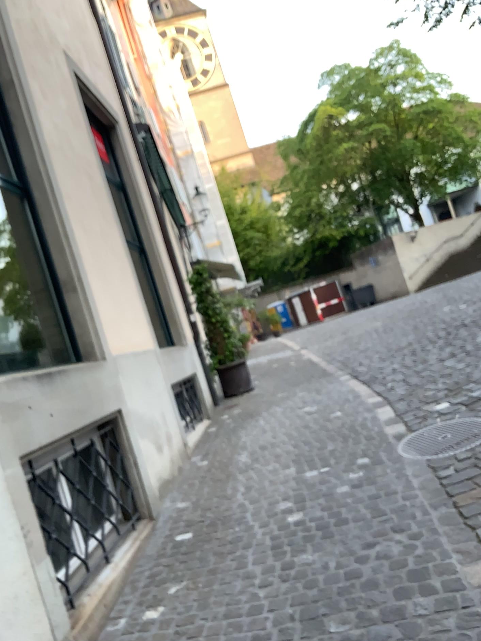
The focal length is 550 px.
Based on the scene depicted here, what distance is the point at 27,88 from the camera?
4314 millimetres

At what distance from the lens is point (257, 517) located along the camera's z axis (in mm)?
3556

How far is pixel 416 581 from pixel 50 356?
9.90ft

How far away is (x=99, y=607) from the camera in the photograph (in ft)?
9.62

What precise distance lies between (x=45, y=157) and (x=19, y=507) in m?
2.76

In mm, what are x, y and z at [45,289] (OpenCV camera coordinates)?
(-1508, -234, 4291)

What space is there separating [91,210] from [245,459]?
2571mm

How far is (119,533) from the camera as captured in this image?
3603mm

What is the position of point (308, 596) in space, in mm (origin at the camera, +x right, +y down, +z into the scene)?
(311, 1256, 2513)

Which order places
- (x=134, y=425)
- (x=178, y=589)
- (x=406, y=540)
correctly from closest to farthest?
1. (x=406, y=540)
2. (x=178, y=589)
3. (x=134, y=425)

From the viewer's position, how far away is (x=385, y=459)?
3944 millimetres

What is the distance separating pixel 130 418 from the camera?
426 centimetres

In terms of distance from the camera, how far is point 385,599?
7.62ft

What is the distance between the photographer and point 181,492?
176 inches

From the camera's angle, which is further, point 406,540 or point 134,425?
point 134,425

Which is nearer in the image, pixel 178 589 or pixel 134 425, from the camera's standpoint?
pixel 178 589

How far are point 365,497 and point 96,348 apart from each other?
84.6 inches

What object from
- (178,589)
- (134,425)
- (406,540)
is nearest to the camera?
(406,540)

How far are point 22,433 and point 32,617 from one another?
798 mm

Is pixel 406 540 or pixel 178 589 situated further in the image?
pixel 178 589

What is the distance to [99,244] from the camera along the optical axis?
15.8 ft

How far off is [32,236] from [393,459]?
10.3 feet

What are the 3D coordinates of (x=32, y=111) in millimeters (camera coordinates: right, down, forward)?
(-1597, -1610, 4266)
